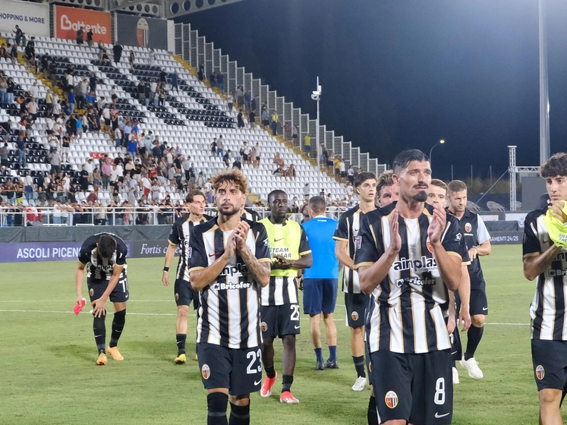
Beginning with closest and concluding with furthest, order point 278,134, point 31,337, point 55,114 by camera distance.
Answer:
point 31,337 → point 55,114 → point 278,134

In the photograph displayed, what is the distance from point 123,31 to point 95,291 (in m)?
40.3

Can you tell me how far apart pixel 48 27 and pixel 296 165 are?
43.9ft

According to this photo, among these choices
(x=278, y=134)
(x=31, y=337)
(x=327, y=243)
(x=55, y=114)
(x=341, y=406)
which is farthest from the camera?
(x=278, y=134)

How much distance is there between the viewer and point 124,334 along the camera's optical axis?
15.1 m

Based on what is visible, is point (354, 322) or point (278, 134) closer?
point (354, 322)

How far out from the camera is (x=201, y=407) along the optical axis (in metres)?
9.38

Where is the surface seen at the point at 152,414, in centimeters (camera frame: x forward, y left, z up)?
(910, 115, -179)

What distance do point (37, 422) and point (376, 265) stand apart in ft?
15.2

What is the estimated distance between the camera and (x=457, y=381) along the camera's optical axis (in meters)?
10.2

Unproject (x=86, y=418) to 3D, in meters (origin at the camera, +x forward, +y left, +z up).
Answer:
(8.99, 1.70, -1.79)

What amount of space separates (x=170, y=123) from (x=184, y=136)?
1107 millimetres

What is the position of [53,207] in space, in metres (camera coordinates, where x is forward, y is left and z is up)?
(35.24, 7.70, 0.15)

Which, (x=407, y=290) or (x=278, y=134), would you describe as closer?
(x=407, y=290)

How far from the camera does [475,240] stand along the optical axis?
1019cm

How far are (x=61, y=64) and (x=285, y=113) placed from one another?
454 inches

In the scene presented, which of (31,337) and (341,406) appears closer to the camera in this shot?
(341,406)

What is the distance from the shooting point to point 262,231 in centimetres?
685

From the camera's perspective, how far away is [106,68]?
48.2 metres

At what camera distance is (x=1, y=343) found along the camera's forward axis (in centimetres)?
1436

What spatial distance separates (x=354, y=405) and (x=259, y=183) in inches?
1399

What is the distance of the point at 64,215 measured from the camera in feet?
115

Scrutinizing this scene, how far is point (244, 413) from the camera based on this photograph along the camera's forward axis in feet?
21.8
